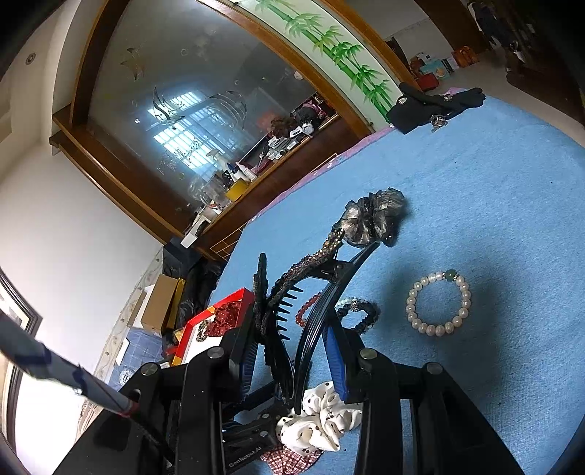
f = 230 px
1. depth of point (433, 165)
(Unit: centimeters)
Depth: 29 cm.
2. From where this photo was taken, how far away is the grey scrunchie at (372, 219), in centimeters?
27 cm from the camera.
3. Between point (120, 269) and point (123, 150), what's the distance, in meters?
0.89 m
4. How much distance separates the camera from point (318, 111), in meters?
0.70 m, roughly.
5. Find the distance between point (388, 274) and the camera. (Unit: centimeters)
Estimated at 25 cm.
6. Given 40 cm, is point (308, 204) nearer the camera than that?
No.
